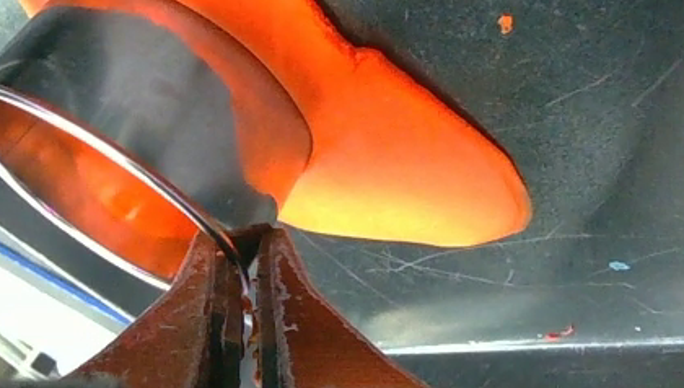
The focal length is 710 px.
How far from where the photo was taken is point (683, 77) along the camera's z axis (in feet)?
0.31

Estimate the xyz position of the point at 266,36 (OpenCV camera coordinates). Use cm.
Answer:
(-1.4, -2.8, 12.2)

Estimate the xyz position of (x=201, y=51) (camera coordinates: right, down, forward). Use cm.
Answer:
(-2.5, -2.5, 12.2)

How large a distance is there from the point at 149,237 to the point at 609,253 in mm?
101

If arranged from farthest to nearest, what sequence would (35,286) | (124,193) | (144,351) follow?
(35,286) > (124,193) > (144,351)

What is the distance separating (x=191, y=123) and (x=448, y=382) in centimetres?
12.7

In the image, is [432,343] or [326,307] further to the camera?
[432,343]

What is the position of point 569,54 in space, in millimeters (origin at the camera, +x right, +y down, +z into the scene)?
(31, -19, 100)

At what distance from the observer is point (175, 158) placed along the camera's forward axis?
115 mm

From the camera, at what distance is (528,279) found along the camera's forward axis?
0.16 metres

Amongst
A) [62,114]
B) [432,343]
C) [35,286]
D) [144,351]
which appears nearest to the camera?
[144,351]

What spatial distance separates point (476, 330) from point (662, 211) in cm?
8.5

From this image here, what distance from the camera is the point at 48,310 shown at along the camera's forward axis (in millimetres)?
530

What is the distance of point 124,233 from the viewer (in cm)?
16.8

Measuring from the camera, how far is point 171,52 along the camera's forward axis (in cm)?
12.0

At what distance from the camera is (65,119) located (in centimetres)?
10.9

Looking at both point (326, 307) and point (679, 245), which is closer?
point (326, 307)

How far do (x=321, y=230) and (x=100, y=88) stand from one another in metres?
0.08

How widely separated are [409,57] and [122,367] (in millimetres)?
66

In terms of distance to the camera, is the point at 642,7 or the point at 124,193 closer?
the point at 642,7

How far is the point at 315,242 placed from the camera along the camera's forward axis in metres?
0.20

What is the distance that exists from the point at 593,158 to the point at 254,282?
57 mm

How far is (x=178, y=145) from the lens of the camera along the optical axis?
11.6cm
